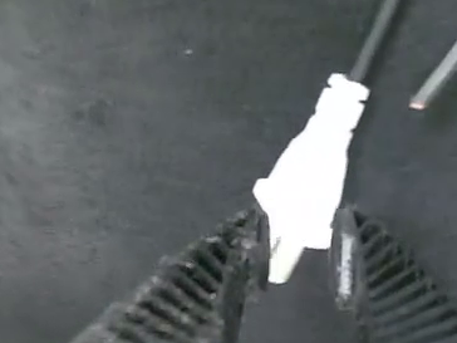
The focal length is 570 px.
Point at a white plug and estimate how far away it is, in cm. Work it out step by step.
Pixel: (300, 192)
Endpoints: (275, 281), (324, 89)
Span in pixels = sqrt((324 - 275)^2 + (281 - 89)^2) = 198 px
True span ≈ 4.8 cm
Distance = focal length * true span / span in pixels = 570 * 4.8 / 198 = 13.8 cm
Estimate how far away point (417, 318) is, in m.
0.095
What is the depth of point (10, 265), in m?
0.169
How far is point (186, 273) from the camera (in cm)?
10.7
